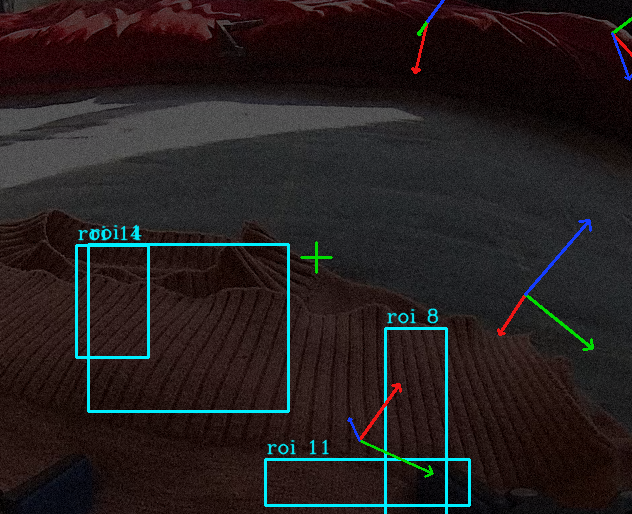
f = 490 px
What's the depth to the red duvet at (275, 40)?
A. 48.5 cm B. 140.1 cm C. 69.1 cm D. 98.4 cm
C. 69.1 cm

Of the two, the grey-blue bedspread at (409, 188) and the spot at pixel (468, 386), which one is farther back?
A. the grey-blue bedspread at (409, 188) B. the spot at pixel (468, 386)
A. the grey-blue bedspread at (409, 188)

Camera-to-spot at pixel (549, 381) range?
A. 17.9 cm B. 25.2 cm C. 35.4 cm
A. 17.9 cm

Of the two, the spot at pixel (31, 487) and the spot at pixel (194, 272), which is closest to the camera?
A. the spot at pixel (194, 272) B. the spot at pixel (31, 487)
B. the spot at pixel (31, 487)

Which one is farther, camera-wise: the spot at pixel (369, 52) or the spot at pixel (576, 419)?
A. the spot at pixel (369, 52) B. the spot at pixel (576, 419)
A. the spot at pixel (369, 52)

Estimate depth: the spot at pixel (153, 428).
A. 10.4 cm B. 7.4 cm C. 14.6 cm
C. 14.6 cm

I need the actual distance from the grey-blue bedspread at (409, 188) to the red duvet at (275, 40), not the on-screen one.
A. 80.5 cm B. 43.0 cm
B. 43.0 cm

